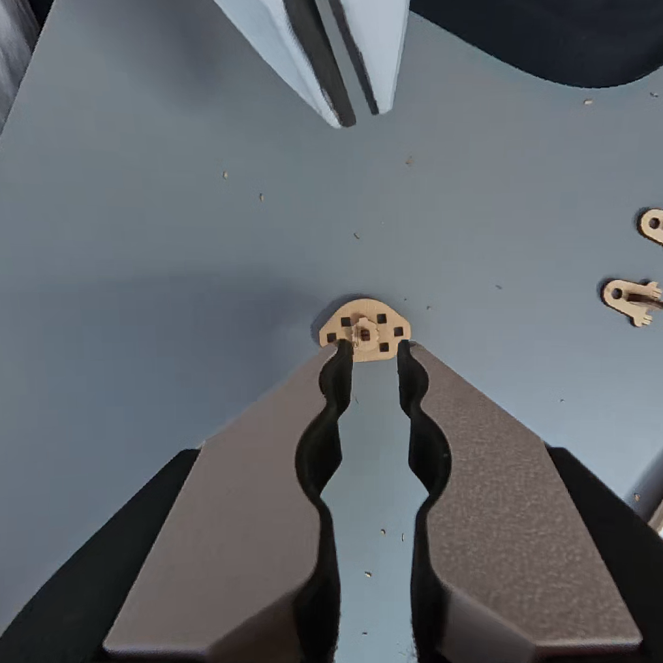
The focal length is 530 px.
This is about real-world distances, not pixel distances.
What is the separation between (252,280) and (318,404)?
9.6 cm

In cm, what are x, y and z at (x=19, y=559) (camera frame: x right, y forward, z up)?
(-11.5, 19.9, -8.7)

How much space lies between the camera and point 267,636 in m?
0.064

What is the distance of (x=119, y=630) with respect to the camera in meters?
0.065

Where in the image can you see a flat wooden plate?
(364,329)

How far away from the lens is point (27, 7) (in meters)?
0.308

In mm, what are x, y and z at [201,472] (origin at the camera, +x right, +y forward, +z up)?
(-22, 91, -25)

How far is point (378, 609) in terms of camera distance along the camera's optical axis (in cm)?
19.2

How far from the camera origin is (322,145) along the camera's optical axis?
0.192 m

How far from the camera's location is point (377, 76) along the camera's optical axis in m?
0.112

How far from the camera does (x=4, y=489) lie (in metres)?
0.199

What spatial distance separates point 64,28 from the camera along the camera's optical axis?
0.643 feet

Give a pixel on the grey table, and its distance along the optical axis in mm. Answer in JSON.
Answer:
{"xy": [176, 282], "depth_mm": 195}
